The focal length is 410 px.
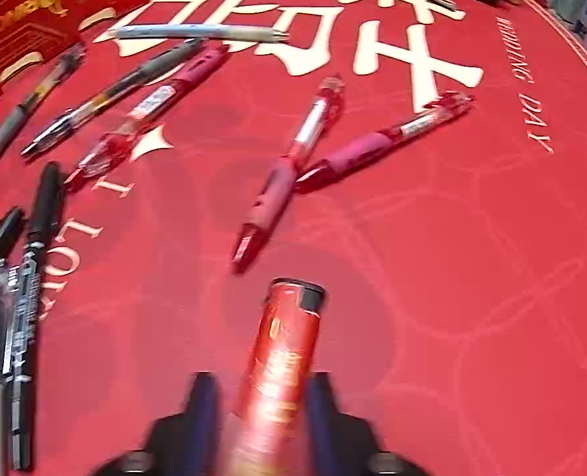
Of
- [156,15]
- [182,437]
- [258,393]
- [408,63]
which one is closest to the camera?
[182,437]

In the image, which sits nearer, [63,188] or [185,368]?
[185,368]

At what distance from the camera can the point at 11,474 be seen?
0.095 meters

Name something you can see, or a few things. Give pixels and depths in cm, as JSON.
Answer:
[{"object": "lighter", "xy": [281, 365], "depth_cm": 12.2}]

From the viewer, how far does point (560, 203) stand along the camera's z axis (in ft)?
0.624

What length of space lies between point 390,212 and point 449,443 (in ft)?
0.320

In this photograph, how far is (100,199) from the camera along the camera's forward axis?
16.8 cm

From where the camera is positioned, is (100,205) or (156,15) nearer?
(100,205)

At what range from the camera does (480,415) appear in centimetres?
12.2

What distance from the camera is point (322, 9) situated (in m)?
0.306

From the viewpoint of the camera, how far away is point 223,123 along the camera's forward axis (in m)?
0.202

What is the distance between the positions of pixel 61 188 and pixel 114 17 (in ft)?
0.696

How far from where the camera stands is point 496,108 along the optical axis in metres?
0.237

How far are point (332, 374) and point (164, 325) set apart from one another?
2.38 inches

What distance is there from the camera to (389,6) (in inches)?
12.95

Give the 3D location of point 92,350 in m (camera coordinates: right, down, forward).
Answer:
(-0.070, 0.039, 0.127)

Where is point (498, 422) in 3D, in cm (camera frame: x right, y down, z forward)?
(7.4, 6.3, 12.1)
